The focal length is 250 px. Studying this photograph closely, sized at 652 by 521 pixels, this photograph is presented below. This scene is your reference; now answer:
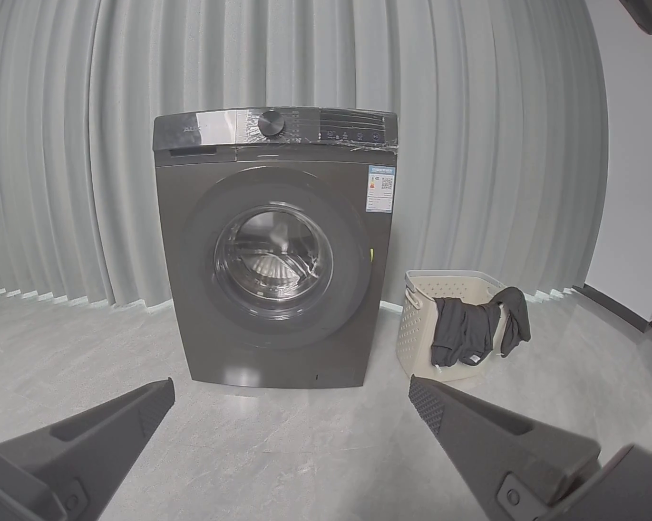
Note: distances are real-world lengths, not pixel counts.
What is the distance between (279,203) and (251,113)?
217 mm

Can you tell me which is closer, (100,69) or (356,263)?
(356,263)

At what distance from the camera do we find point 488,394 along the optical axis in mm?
779

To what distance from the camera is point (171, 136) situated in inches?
18.34

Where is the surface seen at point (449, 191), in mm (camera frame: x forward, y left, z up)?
(1183, -629, 344)

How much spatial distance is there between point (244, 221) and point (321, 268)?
0.224m

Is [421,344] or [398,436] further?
[421,344]

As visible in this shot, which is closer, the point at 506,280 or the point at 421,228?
the point at 421,228

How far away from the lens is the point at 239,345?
0.684 m

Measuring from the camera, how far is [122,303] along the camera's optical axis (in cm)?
107.9

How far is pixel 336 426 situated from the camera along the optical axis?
2.178 ft

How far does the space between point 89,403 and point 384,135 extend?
1205 millimetres

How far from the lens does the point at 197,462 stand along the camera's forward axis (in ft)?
1.576

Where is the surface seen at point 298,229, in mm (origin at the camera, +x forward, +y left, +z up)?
(598, 66, 77)

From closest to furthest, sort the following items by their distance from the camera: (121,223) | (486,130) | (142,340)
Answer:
(142,340) → (121,223) → (486,130)

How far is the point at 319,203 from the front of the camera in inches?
21.28

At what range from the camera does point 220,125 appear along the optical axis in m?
0.480

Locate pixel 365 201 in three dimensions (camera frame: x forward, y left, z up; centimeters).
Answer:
(58.5, -9.6, 14.0)

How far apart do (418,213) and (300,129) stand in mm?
850

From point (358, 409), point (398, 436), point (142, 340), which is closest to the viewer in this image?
point (398, 436)

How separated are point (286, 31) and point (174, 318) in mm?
1463

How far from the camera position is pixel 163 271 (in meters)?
1.141

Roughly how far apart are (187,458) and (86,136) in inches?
55.21
